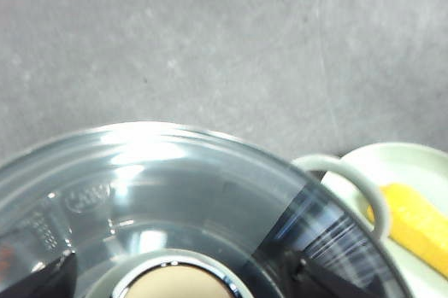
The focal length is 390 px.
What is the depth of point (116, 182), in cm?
22.9
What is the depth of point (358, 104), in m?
0.436
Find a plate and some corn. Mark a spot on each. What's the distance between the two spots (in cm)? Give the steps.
Plate: at (418, 166), depth ≈ 38.3 cm
Corn: at (420, 226), depth ≈ 31.9 cm
Difference in the image plane ≈ 6.4 cm
Depth difference = 38.3 - 31.9 = 6.4 cm
Straight-line distance = sqrt(difference in the image plane^2 + depth difference^2) = sqrt(6.4^2 + 6.4^2) = 9.1 cm
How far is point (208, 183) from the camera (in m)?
0.232
